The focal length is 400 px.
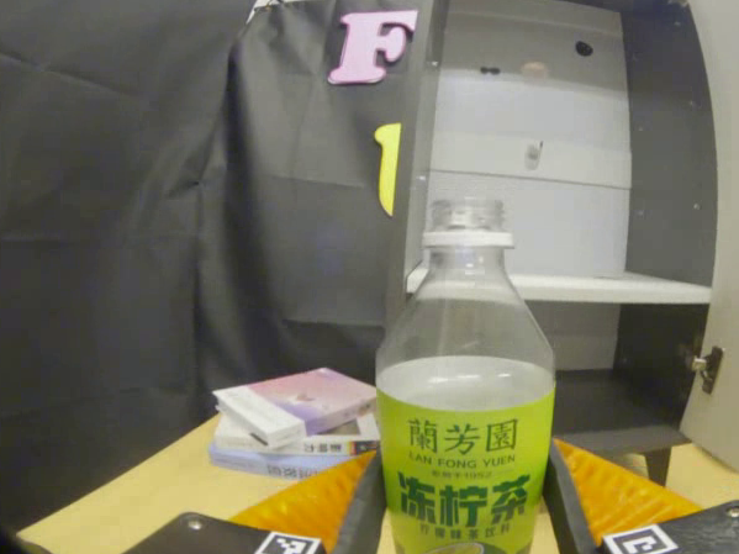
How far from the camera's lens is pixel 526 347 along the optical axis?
11.1 centimetres

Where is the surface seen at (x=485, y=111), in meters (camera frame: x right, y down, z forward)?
(0.198, -0.336, 0.625)

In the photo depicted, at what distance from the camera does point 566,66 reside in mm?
585

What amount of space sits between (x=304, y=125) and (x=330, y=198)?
11.36 inches

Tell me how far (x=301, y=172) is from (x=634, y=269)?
0.900 meters

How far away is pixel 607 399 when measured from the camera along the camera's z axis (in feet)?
1.565

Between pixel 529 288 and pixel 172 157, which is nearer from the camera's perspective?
pixel 529 288

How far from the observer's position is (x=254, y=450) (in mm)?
528

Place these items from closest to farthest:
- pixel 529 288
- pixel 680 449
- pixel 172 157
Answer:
pixel 529 288
pixel 680 449
pixel 172 157

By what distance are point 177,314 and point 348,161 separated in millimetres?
694

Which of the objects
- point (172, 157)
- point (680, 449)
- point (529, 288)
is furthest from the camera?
point (172, 157)

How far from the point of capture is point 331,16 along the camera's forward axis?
3.690 feet

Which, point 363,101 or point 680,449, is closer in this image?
point 680,449

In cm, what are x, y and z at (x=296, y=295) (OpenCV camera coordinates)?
(-20.1, 5.9, 106.9)

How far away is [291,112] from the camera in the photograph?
111.0cm

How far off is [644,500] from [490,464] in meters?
0.050

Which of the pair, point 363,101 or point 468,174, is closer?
point 468,174

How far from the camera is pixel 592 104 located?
0.583 meters

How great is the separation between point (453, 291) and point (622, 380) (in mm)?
598

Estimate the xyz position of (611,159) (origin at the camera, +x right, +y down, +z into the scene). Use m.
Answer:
(0.431, -0.240, 0.586)

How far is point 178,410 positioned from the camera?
3.246ft

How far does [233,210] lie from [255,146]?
0.726 feet

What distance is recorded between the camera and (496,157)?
0.626m
